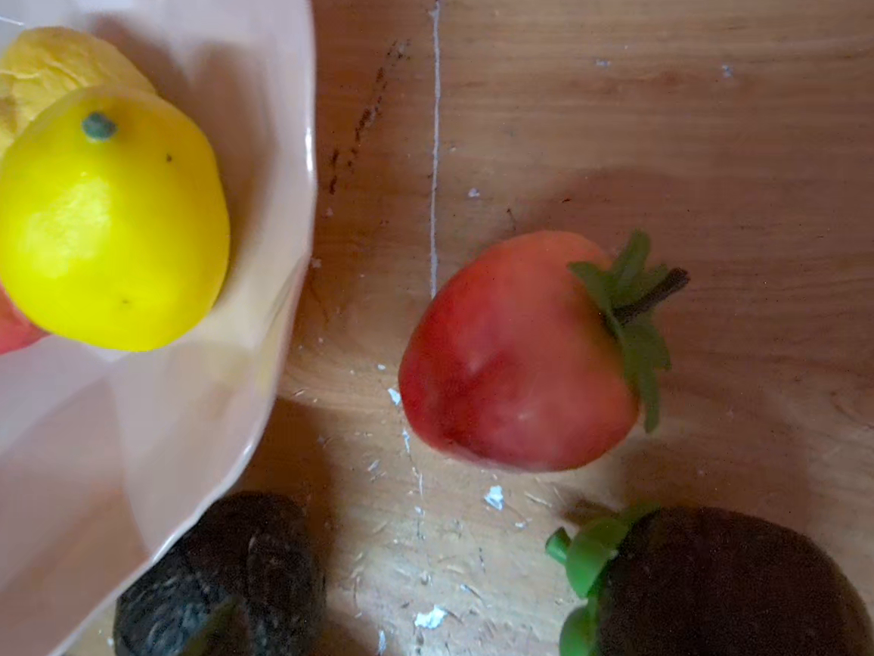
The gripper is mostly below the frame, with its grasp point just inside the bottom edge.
Prompt: I wonder which is closer to the gripper fingertips, the pale pink fruit bowl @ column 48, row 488 or the strawberry. Answer in a sentence.
Response: Closer one's the strawberry.

